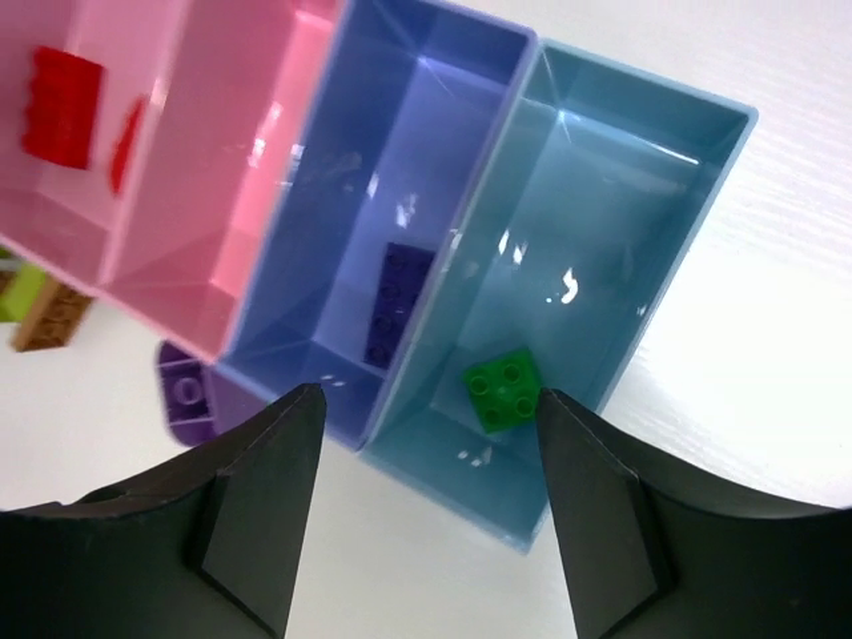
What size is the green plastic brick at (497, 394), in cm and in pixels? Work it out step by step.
True size ≈ 3.4 cm
Edge pixels: (472, 404), (540, 379)
Size in the image = √((540 − 472)² + (404 − 379)²) = 72 px
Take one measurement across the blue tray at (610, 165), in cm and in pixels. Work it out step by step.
True size ≈ 16.5 cm
Edge pixels: (431, 495), (653, 76)
Size in the image = √((653 − 431)² + (495 − 76)²) = 474 px
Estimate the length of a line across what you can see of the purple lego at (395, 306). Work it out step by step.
True size ≈ 6.4 cm
Edge pixels: (378, 367), (412, 246)
Size in the image = √((412 − 378)² + (367 − 246)²) = 126 px
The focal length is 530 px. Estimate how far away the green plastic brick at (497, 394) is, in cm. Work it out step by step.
Distance from the camera = focal length × true size / size in the image = 530 × 3.4 / 72 = 25.0 cm
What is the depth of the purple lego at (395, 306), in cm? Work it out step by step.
Distance from the camera = focal length × true size / size in the image = 530 × 6.4 / 126 = 26.9 cm
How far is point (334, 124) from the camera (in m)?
0.219
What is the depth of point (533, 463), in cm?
25.6
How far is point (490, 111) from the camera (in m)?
0.248
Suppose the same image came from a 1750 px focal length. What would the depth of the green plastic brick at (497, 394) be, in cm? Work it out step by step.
Distance from the camera = focal length × true size / size in the image = 1750 × 3.4 / 72 = 82.6 cm
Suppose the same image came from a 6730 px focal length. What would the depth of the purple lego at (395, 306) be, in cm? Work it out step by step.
Distance from the camera = focal length × true size / size in the image = 6730 × 6.4 / 126 = 341.8 cm
